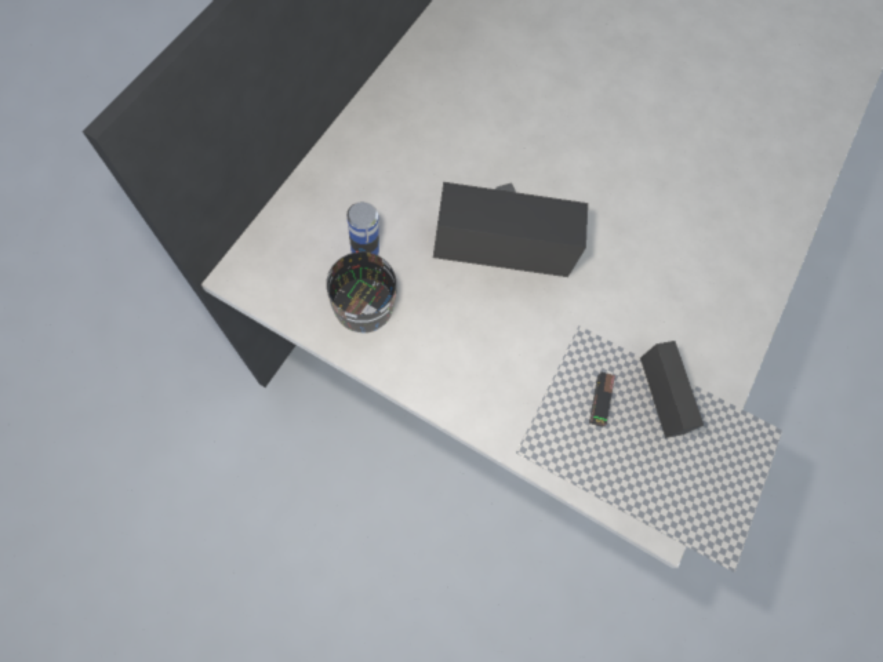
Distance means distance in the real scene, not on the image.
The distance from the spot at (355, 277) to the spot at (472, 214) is 24.4 cm.
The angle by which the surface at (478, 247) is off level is 90 deg.
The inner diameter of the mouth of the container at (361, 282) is 11.4 cm.
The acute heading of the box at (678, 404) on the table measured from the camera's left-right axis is 79 deg.
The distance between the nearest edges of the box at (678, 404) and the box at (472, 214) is 19.7 cm.
